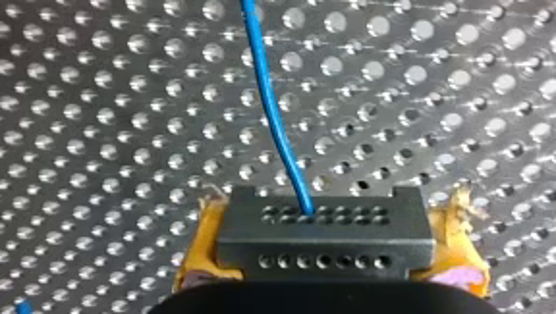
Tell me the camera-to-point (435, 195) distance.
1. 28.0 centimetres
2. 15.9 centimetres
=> 1. 28.0 centimetres
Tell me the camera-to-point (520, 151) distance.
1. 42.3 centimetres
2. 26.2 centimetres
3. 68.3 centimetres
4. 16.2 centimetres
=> 2. 26.2 centimetres
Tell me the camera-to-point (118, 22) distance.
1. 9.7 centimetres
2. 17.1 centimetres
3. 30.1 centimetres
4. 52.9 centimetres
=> 3. 30.1 centimetres
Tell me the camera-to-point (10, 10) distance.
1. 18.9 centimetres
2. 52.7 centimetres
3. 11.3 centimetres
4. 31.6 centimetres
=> 4. 31.6 centimetres
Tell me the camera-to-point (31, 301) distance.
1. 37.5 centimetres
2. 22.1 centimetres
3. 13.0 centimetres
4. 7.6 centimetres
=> 1. 37.5 centimetres
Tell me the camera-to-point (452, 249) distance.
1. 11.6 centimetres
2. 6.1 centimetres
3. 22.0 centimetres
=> 1. 11.6 centimetres
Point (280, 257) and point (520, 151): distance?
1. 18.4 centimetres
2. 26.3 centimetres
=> 1. 18.4 centimetres
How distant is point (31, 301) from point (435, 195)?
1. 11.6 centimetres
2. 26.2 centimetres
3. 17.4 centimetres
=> 2. 26.2 centimetres
